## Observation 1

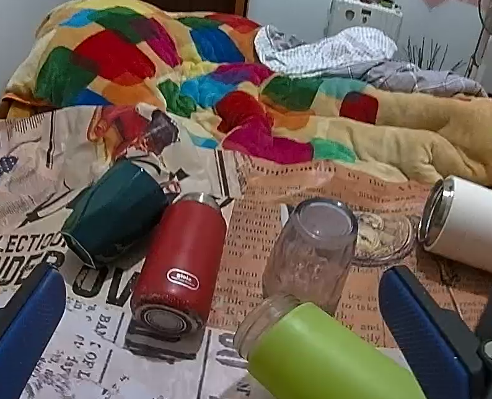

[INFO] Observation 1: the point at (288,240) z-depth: 29.2 centimeters
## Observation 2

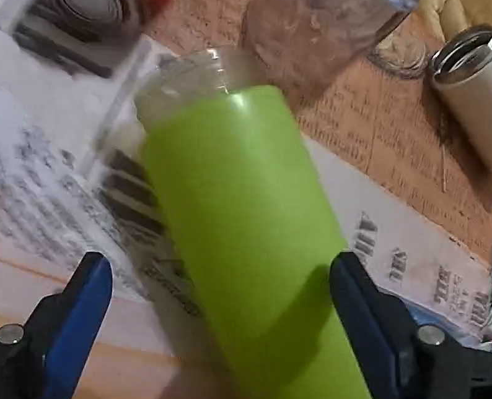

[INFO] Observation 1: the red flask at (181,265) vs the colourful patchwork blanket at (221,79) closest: the red flask
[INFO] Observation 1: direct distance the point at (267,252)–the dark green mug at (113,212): 15.0 centimeters
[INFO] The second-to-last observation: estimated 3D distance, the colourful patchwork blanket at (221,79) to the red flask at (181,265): 65.3 centimeters
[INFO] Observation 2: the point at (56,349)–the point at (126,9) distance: 14.5 centimeters
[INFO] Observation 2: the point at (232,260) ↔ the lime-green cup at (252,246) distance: 0.9 centimeters
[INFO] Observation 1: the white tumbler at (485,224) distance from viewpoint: 32.5 centimeters
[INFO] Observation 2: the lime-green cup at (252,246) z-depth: 13.8 centimeters
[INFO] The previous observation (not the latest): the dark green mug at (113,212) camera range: 30.9 centimeters
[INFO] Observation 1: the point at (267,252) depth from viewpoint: 36.7 centimeters
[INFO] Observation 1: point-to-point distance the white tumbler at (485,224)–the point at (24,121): 76.5 centimeters
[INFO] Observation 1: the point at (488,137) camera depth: 64.4 centimeters
